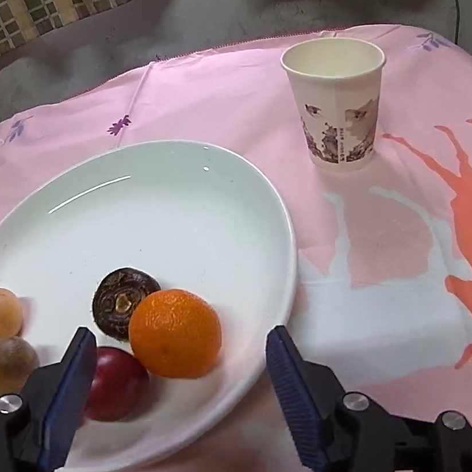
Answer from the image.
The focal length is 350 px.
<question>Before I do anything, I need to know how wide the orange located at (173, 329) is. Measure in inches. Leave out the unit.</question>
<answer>1.7</answer>
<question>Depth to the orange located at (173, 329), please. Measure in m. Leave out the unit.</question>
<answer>0.155</answer>
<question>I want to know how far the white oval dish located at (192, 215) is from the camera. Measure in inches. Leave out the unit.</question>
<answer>10.0</answer>
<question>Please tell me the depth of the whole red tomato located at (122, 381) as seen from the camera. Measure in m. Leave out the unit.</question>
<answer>0.153</answer>
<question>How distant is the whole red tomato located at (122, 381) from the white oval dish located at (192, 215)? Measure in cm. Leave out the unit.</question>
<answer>13.5</answer>
